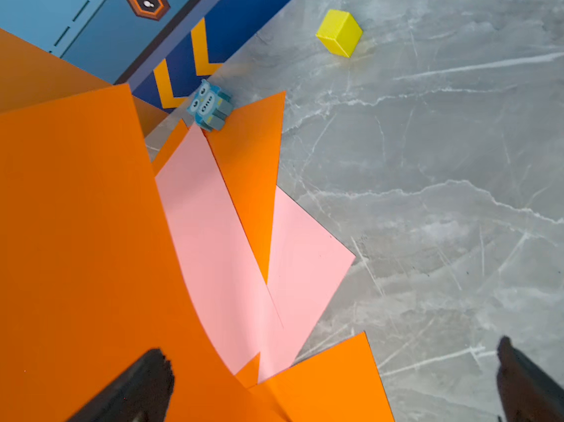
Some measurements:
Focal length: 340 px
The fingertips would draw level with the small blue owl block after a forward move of 364 millimetres.
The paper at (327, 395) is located 197 millimetres from the end effector's fingertips.
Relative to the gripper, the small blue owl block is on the left.
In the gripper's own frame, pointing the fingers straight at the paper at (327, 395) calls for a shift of 5 millimetres left and 170 millimetres down.
